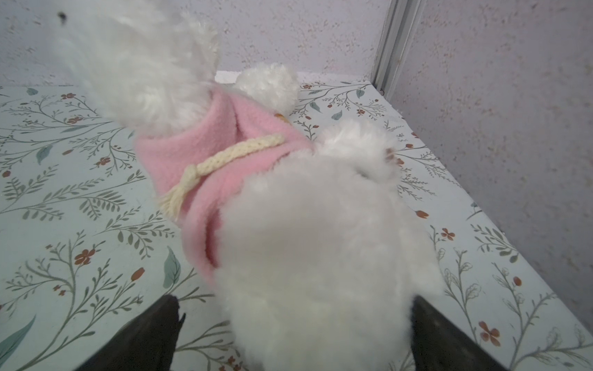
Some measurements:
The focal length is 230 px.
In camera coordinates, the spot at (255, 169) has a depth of four inches.
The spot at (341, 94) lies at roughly sixteen inches from the camera.
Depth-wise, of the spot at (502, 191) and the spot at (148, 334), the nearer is the spot at (148, 334).
